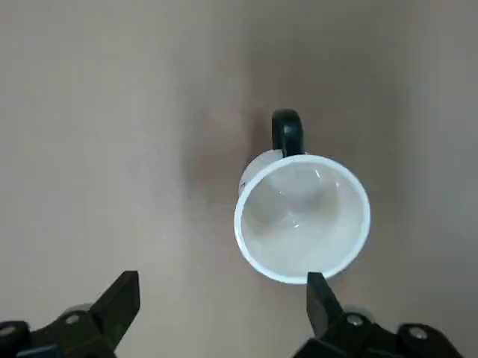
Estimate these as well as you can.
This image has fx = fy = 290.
Determine how far the end effector tips are from the white mug at pixel <302, 212>. (Unit: inches)
Answer:
Around 5.7 in.
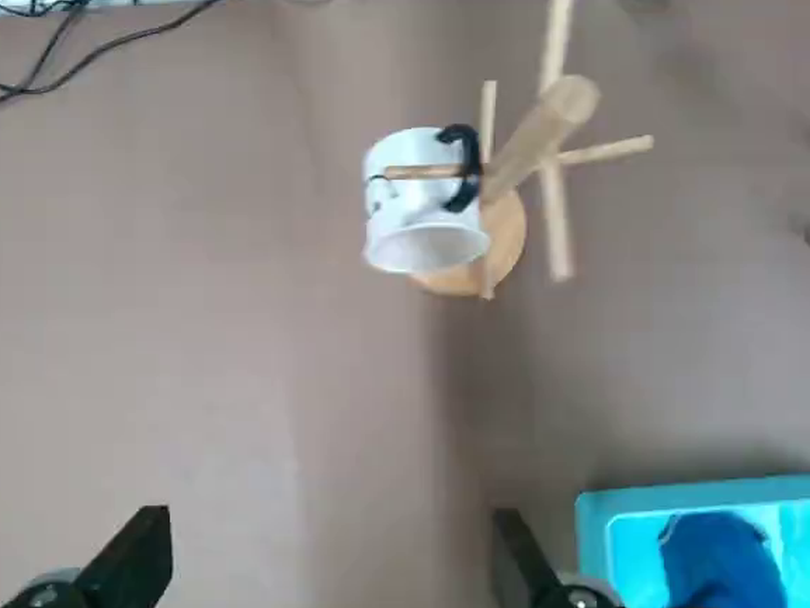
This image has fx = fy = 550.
Determine how far the end effector tips are from the white mug at pixel <424, 229>. (Unit: inches)
Answer:
Around 11.1 in.
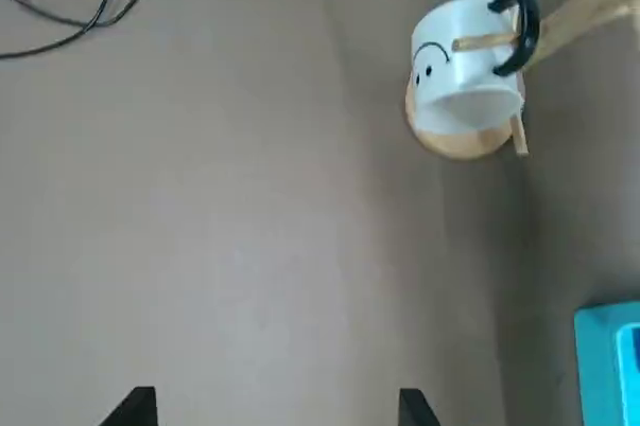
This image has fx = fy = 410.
Determine how far the end effector tips are from the white mug at pixel <464, 92>. (Unit: inches)
Answer:
Around 11.8 in.
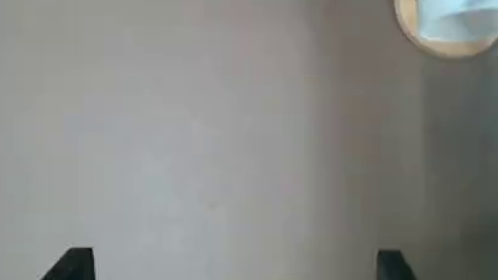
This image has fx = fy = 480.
Determine how far the end effector tips are from the white mug at pixel <466, 3>. (Unit: inches)
Answer:
Around 13.2 in.
